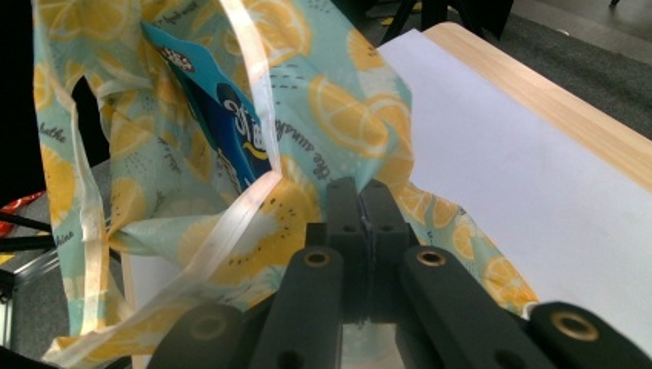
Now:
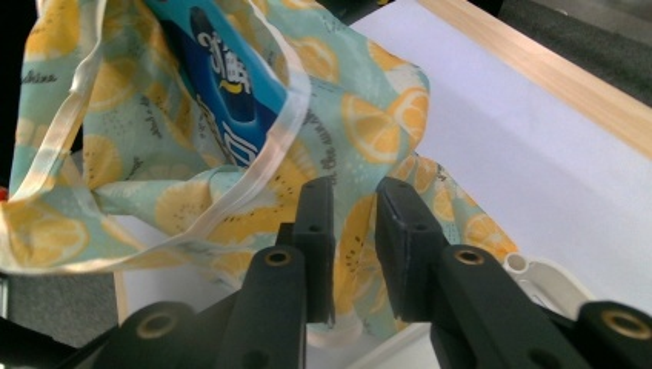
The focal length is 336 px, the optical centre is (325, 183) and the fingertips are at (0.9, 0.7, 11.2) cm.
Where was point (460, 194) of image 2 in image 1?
[479, 233]
